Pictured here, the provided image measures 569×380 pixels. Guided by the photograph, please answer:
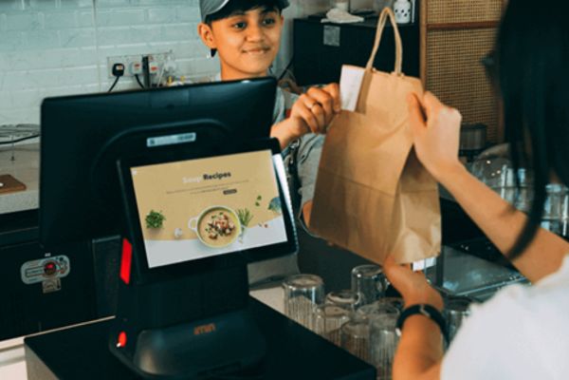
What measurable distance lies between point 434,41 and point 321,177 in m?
2.36

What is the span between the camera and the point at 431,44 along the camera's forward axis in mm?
3893

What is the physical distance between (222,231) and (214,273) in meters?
0.07

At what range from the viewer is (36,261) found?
3018mm

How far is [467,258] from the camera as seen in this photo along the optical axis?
2719 mm

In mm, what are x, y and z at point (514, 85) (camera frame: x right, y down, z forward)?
(287, -129, 1062)

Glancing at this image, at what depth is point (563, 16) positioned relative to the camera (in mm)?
1014

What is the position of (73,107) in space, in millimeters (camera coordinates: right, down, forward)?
(-316, -123, 1274)

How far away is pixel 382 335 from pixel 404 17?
9.20 ft

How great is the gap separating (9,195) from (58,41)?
933mm

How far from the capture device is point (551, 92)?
1041mm

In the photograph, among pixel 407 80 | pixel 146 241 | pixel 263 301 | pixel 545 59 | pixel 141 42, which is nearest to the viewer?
pixel 545 59

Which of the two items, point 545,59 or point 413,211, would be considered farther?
point 413,211

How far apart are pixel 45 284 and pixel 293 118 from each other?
1652 mm

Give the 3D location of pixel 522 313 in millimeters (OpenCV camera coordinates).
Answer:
(271, 140, 972)

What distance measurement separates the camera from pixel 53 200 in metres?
1.33

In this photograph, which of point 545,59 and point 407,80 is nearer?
point 545,59

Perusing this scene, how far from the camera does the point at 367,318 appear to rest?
1426 millimetres

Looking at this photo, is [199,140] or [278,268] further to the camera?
[278,268]

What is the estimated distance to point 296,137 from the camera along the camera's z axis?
70.7 inches

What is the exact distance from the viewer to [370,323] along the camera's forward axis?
140 cm

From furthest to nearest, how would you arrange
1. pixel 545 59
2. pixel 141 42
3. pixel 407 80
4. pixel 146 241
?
pixel 141 42 → pixel 407 80 → pixel 146 241 → pixel 545 59

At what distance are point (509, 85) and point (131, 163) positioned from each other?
1.80 ft
